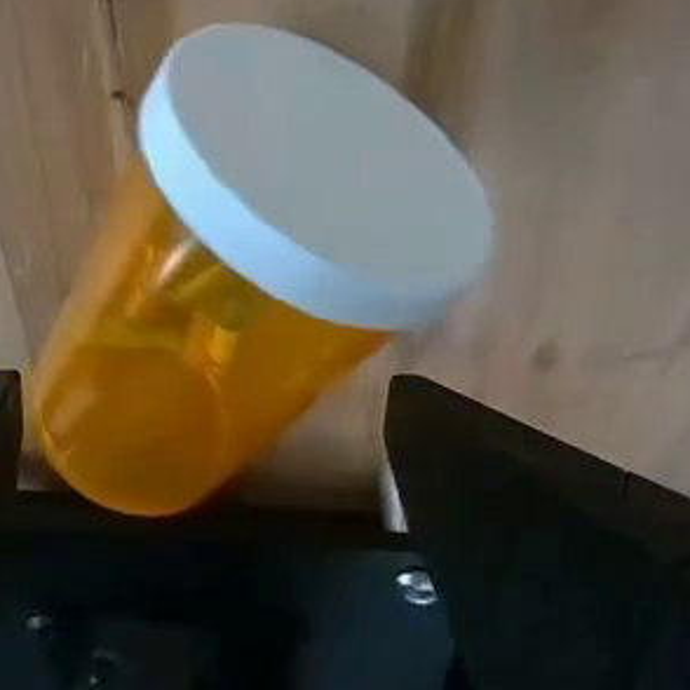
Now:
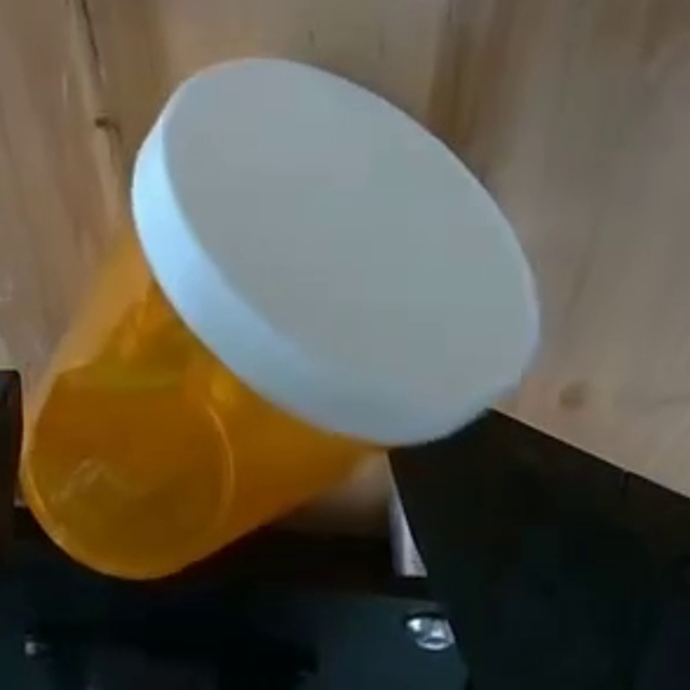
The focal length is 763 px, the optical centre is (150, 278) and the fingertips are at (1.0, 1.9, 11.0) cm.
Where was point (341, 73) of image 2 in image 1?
[319, 40]
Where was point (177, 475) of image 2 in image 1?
[176, 427]
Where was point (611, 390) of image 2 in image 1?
[577, 351]
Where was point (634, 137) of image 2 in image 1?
[586, 103]
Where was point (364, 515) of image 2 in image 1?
[354, 485]
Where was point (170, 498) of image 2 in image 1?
[171, 446]
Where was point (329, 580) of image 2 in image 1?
[322, 542]
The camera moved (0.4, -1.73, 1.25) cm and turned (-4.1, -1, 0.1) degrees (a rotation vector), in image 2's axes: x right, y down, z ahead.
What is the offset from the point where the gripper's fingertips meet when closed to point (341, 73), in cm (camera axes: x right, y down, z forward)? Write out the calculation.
In image 1: (319, 40)
Lens distortion: small
Corrected for the turn = (319, 40) rotated by (4.1, 1, -0.1) degrees = (337, -23)
Disparity in y = -23 - 73 = -96 px
Pixels from centre = -23 - 278 = -301 px
Depth = (focal length * move down - pixels from centre * move ahead) / disparity = (763 * (-1.73) - (-301) * 1.25) / (-96) = (-1319.99 - (-376.25)) / (-96) = -943.74 / (-96) = 9.8 cm
Right of the camera = (x - centre x) * depth / focal length = (341 - 150) * 9.8 / 763 = 2.5 cm
Down from the camera = (y - centre y) * depth / focal length = (73 - 278) * 9.8 / 763 = -2.6 cm
From the fingertips = (right, down, depth) - fingertips = (2.5, -2.6, 9.8) - (1.0, 1.9, 11.0) = (1.5, -4.5, -1.2) cm
Between the fingers? no
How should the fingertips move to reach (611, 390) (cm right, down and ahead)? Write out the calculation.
In image 1: (577, 351)
Lens distortion: small
Corrected for the turn = (577, 351) rotated by (4.1, 1, -0.1) degrees = (593, 296)
Disparity in y = 296 - 390 = -94 px
Pixels from centre = 296 - 278 = 18 px
Depth = (focal length * move down - pixels from centre * move ahead) / disparity = (763 * (-1.73) - 18 * 1.25) / (-94) = (-1319.99 - 22.5) / (-94) = -1342.49 / (-94) = 14.3 cm
Right of the camera = (x - centre x) * depth / focal length = (611 - 150) * 14.3 / 763 = 8.6 cm
Down from the camera = (y - centre y) * depth / focal length = (390 - 278) * 14.3 / 763 = 2.1 cm
From the fingertips = (right, down, depth) - fingertips = (8.6, 2.1, 14.3) - (1.0, 1.9, 11.0) = (7.6, 0.2, 3.3) cm
Between the fingers? no
